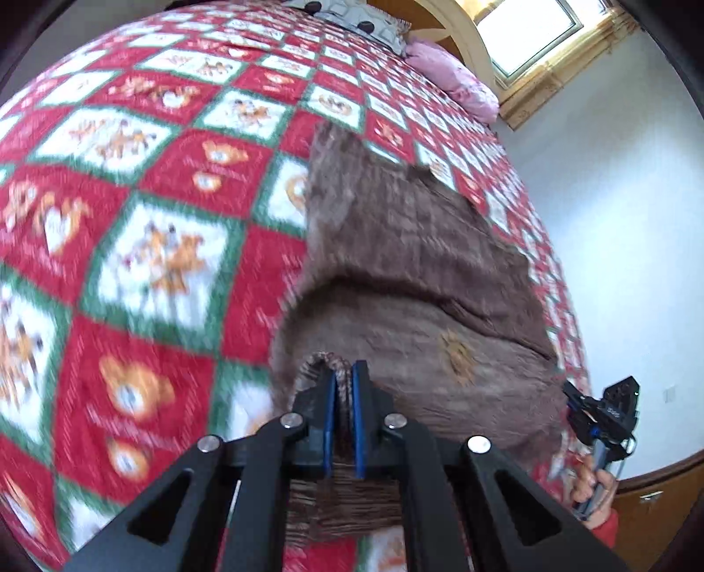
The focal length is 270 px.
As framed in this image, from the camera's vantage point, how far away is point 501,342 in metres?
0.279

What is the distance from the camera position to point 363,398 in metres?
0.092

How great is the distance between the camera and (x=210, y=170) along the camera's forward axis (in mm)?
177

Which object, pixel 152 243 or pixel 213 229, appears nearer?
pixel 152 243

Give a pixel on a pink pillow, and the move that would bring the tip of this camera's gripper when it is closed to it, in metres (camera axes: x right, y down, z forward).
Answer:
[453,86], offset (0.531, -1.070, 0.784)

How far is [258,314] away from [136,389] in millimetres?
86

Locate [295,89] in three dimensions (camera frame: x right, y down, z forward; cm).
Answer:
(-6.5, -28.3, 27.5)

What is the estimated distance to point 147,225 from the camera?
0.446ft

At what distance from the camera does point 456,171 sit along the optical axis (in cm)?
42.9

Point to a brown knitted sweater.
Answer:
(408,281)

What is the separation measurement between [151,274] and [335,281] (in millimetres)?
119

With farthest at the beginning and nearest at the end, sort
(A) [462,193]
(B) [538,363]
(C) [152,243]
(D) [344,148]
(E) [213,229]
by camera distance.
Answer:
(A) [462,193]
(B) [538,363]
(D) [344,148]
(E) [213,229]
(C) [152,243]

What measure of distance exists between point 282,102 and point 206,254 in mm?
230

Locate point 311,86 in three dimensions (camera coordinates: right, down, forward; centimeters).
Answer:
(-4.7, -30.8, 29.4)

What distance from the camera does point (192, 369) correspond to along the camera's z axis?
4.89 inches

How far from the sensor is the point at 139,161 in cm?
14.5

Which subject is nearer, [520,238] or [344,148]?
[344,148]

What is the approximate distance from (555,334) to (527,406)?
0.918ft

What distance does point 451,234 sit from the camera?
0.942 ft
